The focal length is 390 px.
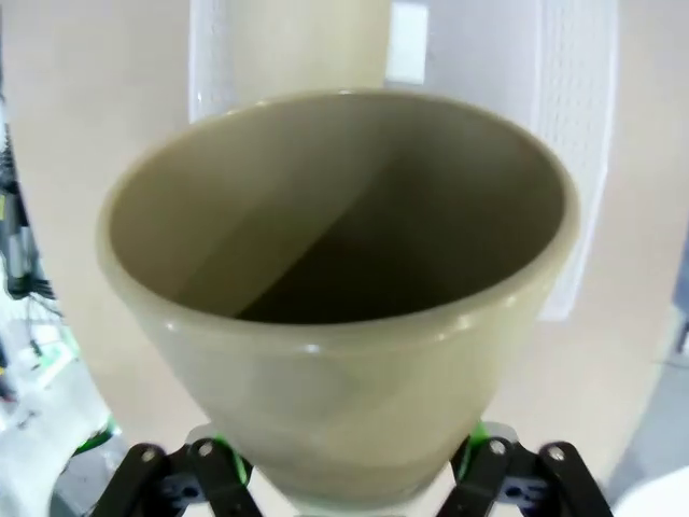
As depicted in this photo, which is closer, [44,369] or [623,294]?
[623,294]

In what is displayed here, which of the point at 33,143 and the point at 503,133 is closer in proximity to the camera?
the point at 503,133

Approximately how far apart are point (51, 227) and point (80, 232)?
0.04 metres

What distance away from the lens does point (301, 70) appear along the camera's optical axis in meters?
0.22

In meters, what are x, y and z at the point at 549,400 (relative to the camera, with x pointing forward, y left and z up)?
(0.326, -0.193, -0.119)

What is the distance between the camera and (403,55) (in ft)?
0.70

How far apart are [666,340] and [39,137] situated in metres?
0.61

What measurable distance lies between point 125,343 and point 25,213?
29.7cm

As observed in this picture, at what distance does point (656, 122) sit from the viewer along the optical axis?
21.0 cm

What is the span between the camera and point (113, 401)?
1.215 feet

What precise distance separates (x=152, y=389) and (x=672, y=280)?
511mm

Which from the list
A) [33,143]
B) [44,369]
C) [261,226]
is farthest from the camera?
[44,369]

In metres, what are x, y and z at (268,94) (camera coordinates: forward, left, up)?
(0.229, 0.050, 0.116)

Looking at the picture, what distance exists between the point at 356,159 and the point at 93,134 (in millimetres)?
244

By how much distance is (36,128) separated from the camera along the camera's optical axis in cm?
24.0

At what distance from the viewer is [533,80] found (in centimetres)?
21.3

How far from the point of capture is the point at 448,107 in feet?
0.33

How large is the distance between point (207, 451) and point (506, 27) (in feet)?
0.89

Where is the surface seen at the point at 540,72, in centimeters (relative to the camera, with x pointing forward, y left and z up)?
(21.0, -12.7, 13.3)

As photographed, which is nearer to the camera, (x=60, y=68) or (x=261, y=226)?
(x=261, y=226)

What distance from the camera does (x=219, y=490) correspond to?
0.08m

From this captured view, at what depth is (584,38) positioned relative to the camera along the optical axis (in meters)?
0.19

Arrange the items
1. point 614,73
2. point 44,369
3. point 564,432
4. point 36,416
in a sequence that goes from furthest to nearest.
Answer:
point 44,369 → point 36,416 → point 564,432 → point 614,73
